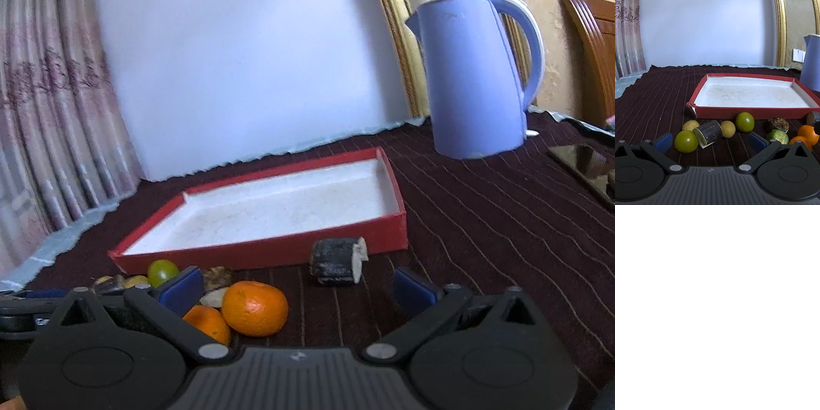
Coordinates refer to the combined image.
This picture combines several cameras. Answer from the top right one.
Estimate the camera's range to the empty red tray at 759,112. 20.2 centimetres
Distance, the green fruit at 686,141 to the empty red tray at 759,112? 13.4 centimetres
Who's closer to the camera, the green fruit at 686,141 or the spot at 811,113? The green fruit at 686,141
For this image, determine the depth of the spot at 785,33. 60.7 centimetres
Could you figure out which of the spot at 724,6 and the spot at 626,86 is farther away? The spot at 724,6
